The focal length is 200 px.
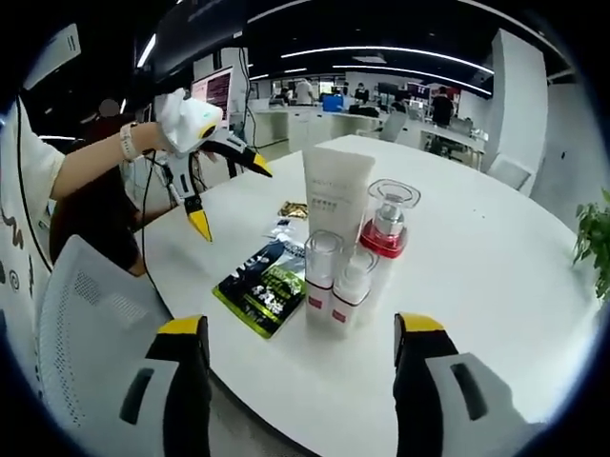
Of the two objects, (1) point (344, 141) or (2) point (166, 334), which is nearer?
(2) point (166, 334)

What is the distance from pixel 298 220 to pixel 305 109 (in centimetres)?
294.3

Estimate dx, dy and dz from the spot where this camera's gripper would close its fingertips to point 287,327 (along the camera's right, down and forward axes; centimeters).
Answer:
(-2.9, 6.2, 9.3)

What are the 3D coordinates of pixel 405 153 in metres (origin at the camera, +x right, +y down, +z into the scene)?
(0.487, -0.357, 0.813)

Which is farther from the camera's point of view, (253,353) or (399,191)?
(253,353)

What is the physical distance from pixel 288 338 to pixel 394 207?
180mm

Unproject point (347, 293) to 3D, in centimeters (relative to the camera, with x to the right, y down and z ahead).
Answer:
(3.7, 5.2, 15.6)

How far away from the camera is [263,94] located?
4487 mm

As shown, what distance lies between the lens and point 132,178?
109.4 centimetres

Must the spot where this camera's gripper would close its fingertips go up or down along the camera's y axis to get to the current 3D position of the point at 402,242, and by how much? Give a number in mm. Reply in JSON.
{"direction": "up", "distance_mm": 45}

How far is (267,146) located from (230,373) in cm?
371.4

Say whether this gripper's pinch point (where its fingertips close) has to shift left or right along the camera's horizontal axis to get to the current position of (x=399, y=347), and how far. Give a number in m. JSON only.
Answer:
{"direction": "right", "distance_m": 0.036}

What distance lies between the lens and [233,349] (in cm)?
19.5

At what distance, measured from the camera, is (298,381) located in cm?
16.6

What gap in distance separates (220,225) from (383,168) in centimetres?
54.1

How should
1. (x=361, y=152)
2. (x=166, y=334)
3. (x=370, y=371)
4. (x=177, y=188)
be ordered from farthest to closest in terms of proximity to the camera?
(x=361, y=152)
(x=177, y=188)
(x=370, y=371)
(x=166, y=334)

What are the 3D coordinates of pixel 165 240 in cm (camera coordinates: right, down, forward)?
(-29.2, 2.4, 36.0)

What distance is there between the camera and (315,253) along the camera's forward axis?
6.23 inches

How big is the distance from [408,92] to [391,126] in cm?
299.0

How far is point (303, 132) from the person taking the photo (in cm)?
269.6

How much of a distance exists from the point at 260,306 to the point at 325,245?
140 mm

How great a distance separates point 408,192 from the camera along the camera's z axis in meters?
0.136

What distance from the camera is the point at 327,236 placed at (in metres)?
0.168

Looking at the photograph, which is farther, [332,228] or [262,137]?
[262,137]

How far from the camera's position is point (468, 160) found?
218.6cm

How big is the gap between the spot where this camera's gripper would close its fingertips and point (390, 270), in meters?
0.073

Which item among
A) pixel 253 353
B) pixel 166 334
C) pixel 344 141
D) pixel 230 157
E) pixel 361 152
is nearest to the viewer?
pixel 166 334
